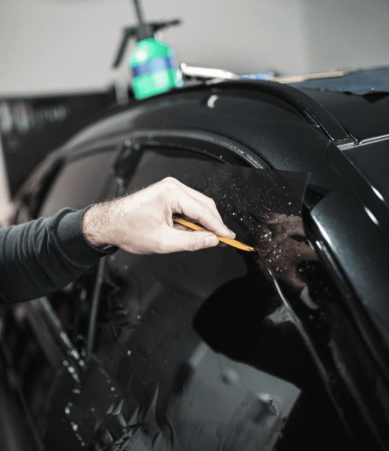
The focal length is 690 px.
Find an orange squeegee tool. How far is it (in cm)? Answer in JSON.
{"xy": [220, 238], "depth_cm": 75.0}
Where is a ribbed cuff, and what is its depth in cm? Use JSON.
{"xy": [78, 239], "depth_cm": 87.8}
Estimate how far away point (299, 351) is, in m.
0.69
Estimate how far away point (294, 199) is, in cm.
70.2
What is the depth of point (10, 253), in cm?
95.3
